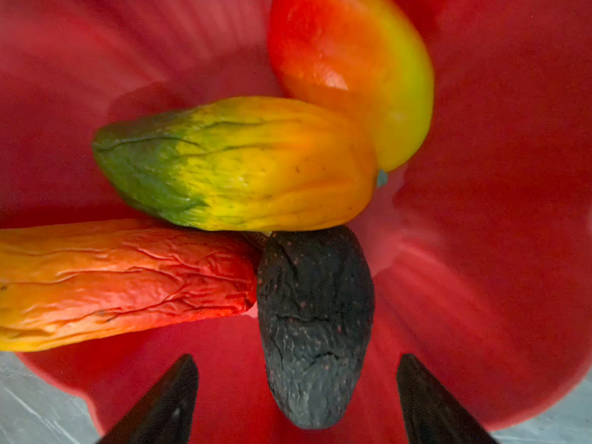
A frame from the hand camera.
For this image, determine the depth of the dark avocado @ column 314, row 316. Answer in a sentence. The estimated depth of the dark avocado @ column 314, row 316 from the camera is 9.5 centimetres.
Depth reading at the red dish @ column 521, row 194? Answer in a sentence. The z-distance from the camera to the red dish @ column 521, row 194 is 9.9 centimetres.
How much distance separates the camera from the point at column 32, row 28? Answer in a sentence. The photo places the point at column 32, row 28 at a depth of 10.3 centimetres.
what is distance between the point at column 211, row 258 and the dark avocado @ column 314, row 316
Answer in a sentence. distance from the point at column 211, row 258 to the dark avocado @ column 314, row 316 is roughly 5.1 centimetres
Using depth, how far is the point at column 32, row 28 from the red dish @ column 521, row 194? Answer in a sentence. The vector from the point at column 32, row 28 to the red dish @ column 521, row 194 has a length of 20.0 centimetres.
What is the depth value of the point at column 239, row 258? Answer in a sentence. Along the camera's viewing axis, the point at column 239, row 258 is 12.2 centimetres out.
